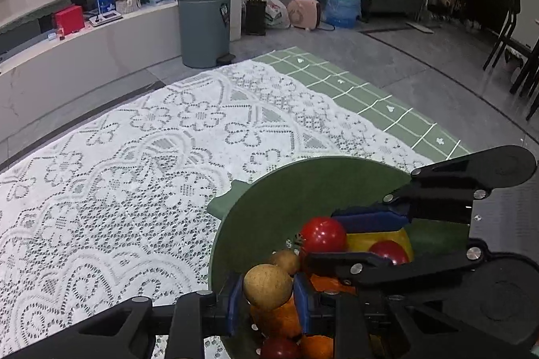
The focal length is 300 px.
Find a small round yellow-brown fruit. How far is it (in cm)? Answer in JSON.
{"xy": [266, 282], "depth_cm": 14.8}
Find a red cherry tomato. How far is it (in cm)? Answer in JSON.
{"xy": [277, 348], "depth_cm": 18.0}
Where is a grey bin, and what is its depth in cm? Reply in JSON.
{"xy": [204, 7], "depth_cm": 107.6}
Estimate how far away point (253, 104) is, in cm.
40.7
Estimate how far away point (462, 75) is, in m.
1.735
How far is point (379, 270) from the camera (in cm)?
13.7
